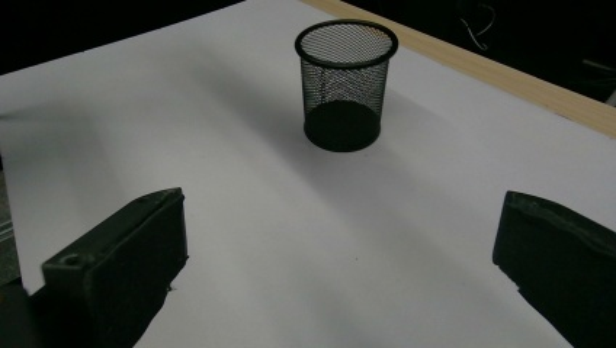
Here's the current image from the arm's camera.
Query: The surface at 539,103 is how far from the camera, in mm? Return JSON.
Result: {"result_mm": 384}
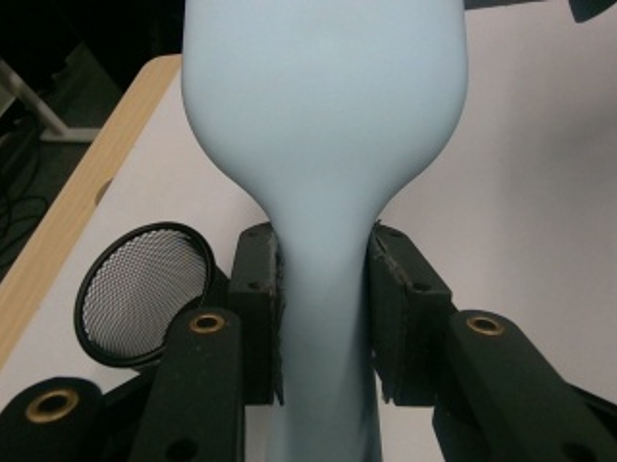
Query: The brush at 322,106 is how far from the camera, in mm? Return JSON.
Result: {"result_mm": 79}
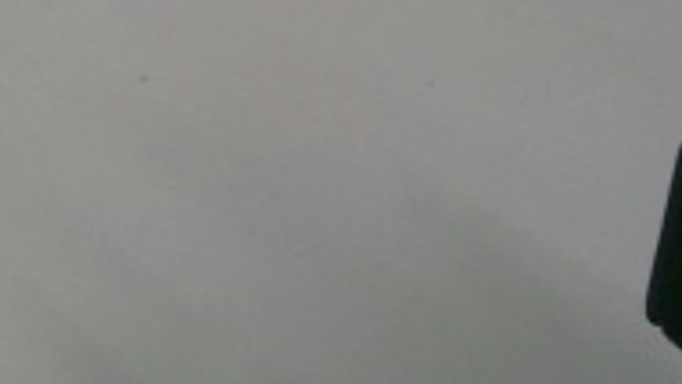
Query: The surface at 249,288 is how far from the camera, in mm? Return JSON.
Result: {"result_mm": 176}
